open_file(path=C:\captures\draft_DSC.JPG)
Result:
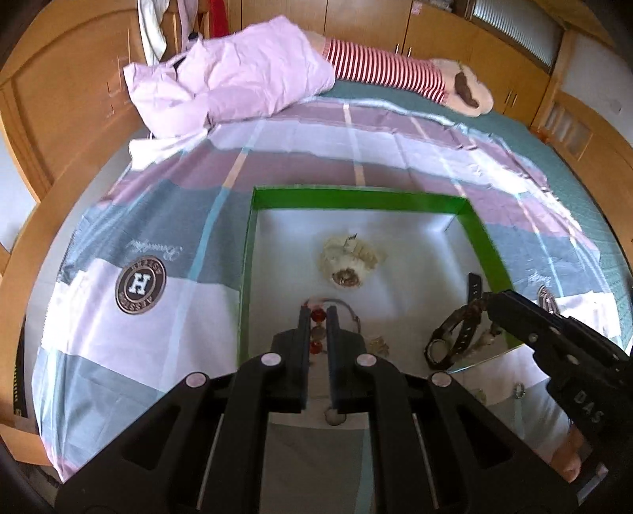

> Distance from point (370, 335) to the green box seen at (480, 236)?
approximately 18.6 cm
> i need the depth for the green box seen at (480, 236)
approximately 25.8 cm
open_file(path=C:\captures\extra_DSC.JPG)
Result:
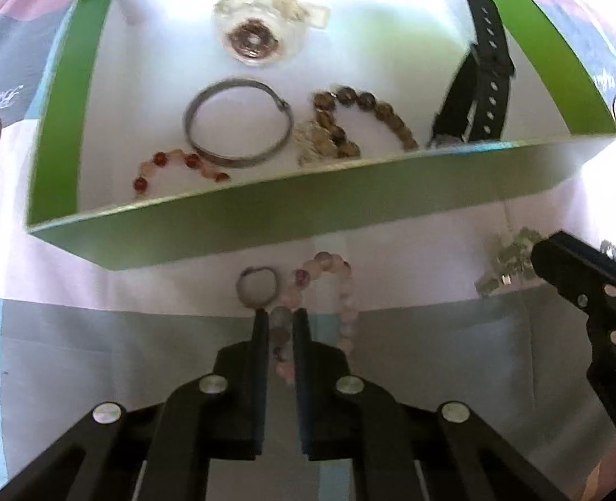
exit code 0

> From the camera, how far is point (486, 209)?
approximately 18.2 cm
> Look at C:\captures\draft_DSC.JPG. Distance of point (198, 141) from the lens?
approximately 38.7 cm
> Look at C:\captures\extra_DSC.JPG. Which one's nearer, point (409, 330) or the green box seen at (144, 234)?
the green box seen at (144, 234)
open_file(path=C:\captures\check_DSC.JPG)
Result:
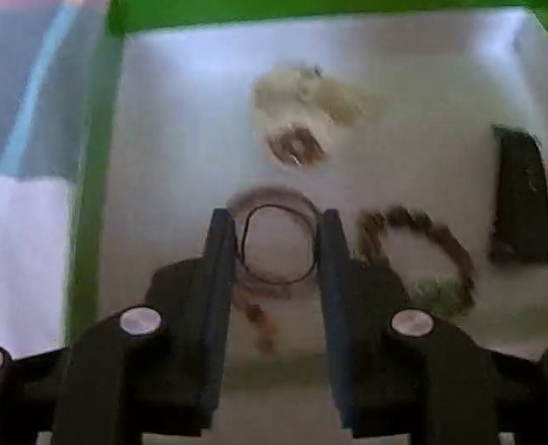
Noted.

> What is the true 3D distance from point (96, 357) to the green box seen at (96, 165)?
approximately 16.5 cm
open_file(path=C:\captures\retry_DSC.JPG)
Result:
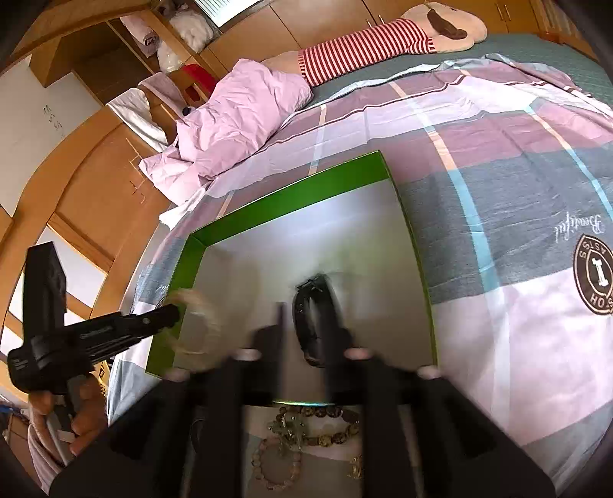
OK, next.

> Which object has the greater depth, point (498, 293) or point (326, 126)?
point (326, 126)
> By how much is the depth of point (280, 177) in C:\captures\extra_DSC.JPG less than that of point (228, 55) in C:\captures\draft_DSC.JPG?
31.7 cm
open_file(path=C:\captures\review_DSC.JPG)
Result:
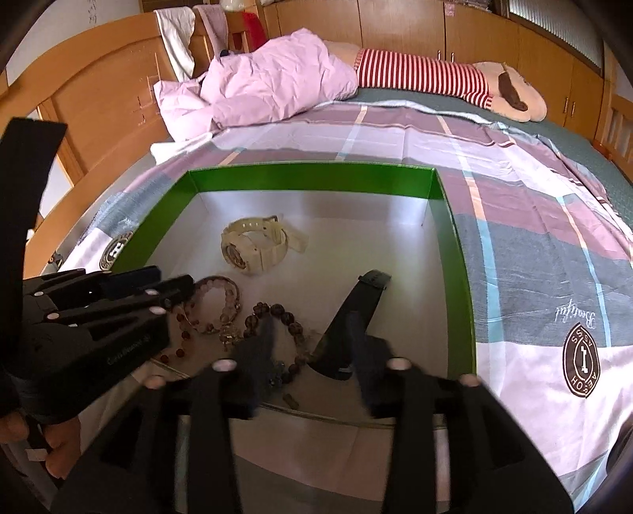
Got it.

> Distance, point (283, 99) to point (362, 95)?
approximately 30.6 cm
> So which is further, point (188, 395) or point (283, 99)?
point (283, 99)
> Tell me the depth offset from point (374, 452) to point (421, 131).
approximately 30.3 cm
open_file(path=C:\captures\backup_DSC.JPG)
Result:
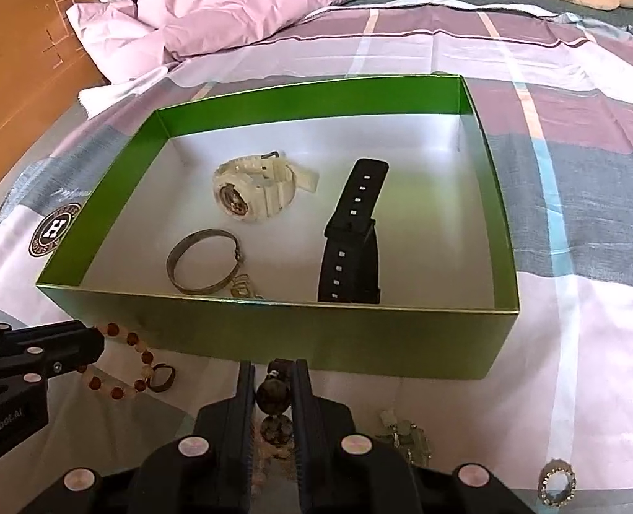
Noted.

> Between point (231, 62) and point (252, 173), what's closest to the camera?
point (252, 173)
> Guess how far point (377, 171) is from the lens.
approximately 18.8 cm
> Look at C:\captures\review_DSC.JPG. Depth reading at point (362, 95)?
approximately 64.8 cm
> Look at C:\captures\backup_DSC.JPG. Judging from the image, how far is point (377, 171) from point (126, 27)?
approximately 61.6 cm
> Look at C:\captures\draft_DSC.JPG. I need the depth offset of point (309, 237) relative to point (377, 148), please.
approximately -15.3 cm
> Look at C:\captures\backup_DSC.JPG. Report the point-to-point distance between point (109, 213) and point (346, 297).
approximately 20.9 cm
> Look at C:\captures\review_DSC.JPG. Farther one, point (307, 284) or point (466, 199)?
point (466, 199)
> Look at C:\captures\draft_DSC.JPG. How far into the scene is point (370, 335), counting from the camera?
approximately 24.1 cm
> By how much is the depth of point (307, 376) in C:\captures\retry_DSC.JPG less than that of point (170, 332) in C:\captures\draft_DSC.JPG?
2.9 cm
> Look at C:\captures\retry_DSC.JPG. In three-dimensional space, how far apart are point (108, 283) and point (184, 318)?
approximately 40.5 cm
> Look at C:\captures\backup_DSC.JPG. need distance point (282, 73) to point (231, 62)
approximately 13.4 cm
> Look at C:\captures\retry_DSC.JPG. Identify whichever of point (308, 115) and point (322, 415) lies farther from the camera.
point (308, 115)
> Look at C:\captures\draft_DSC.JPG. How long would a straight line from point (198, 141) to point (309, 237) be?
approximately 29.8 cm
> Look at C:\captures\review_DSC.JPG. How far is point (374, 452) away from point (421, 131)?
approximately 53.4 cm
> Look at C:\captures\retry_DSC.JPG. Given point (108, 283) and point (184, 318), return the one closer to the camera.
point (184, 318)
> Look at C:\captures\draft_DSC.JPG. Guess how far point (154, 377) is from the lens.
approximately 18.7 cm
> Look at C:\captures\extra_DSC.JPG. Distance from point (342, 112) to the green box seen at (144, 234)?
approximately 13.3 cm
